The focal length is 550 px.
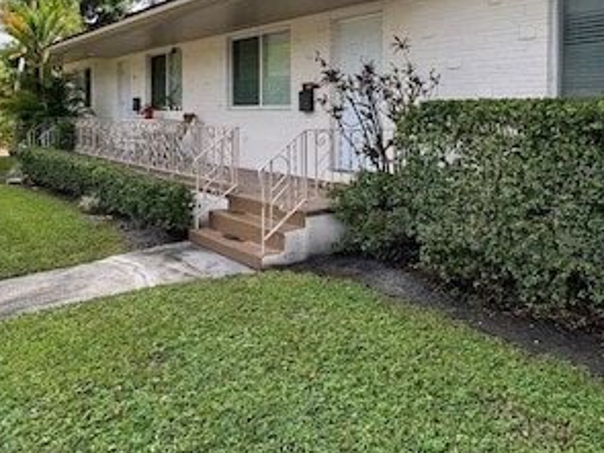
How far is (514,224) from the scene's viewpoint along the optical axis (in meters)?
4.24

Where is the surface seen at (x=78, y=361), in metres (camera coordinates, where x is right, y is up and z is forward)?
(-1.41, -0.80, 3.79)

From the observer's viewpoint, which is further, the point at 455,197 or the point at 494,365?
the point at 455,197

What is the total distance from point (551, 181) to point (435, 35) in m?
2.94

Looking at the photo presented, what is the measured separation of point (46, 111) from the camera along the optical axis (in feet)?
45.8

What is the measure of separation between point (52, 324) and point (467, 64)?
15.7 feet

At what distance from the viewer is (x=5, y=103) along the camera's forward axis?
14.1m

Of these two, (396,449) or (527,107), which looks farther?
(527,107)

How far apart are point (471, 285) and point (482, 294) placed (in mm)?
144

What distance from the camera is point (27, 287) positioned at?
17.8 ft

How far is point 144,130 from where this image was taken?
10.1 m

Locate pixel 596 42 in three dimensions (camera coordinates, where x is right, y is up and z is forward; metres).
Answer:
(2.82, 1.76, 4.80)

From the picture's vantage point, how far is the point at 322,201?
6400 millimetres

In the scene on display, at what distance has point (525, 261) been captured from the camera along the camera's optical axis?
14.2ft

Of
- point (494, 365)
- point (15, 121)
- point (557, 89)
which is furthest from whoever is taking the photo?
point (15, 121)

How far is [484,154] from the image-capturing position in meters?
4.44

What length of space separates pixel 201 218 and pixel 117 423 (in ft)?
13.9

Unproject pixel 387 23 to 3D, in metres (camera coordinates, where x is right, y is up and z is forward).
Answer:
(1.15, 2.71, 6.80)

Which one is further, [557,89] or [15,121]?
[15,121]

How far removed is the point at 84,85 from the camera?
17992 millimetres

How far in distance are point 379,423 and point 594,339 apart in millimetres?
1999

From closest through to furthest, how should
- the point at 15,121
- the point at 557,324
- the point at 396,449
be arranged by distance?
the point at 396,449, the point at 557,324, the point at 15,121

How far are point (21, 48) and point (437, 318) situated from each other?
13906 millimetres
